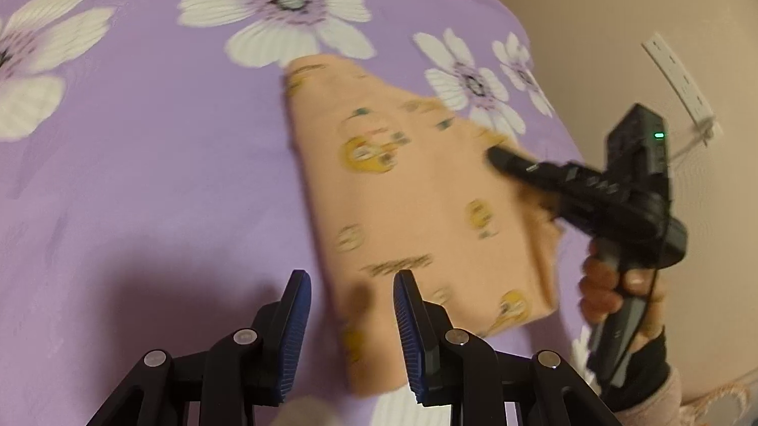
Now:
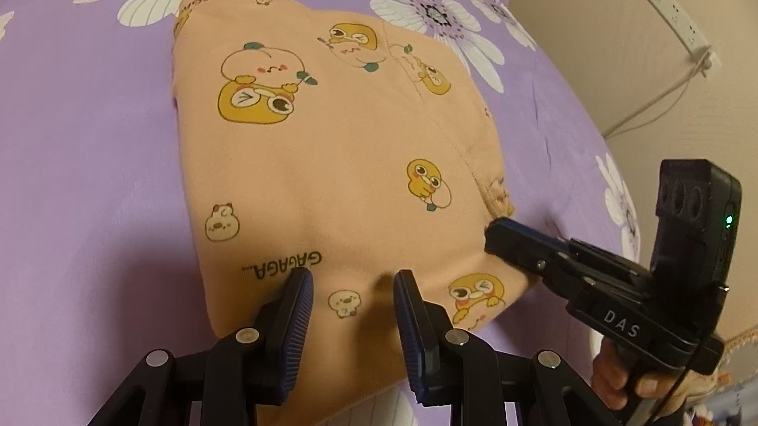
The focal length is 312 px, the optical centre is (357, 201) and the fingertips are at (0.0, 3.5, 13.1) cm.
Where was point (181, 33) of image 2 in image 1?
[299, 93]
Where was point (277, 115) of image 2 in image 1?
[385, 166]
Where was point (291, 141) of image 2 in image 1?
[395, 185]
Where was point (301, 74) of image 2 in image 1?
[397, 135]
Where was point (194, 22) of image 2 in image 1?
[310, 86]
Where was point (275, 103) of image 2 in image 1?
[384, 157]
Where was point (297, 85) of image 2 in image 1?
[396, 144]
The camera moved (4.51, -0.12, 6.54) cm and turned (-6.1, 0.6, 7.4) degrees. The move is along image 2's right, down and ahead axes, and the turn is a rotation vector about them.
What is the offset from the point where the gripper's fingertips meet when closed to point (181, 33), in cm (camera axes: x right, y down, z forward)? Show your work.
Match in image 1: (299, 93)
Lens distortion: too large to triangulate
Depth ≈ 13.5 cm
Right of the camera ≈ -9.8 cm
Down from the camera ≈ -9.3 cm
From the fingertips = (right, down, depth) − fingertips = (-9.8, -9.3, 13.5) − (0.0, 3.5, 13.1) = (-9.8, -12.8, 0.4) cm
If I closed now, would that point be between the fingertips? no
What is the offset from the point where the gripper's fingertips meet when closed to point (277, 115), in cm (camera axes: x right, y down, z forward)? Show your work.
Match in image 1: (385, 166)
Lens distortion: small
Corrected for the turn = (385, 166) rotated by (6.1, -0.6, -7.4) degrees = (375, 129)
Parallax in x = 375 − 277 = 98 px
Pixels from centre = 375 − 357 = 18 px
Depth = (focal length × move right − pixels from centre × move ahead) / parallax = (312 × 4.51 − 18 × 6.54) / 98 = (1407.12 − 117.72) / 98 = 1289.4 / 98 = 13.2 cm
Right of the camera ≈ -3.6 cm
Down from the camera ≈ -3.8 cm
From the fingertips = (right, down, depth) − fingertips = (-3.6, -3.8, 13.2) − (0.0, 3.5, 13.1) = (-3.6, -7.3, 0.1) cm
If I closed now, would that point be between the fingertips? no
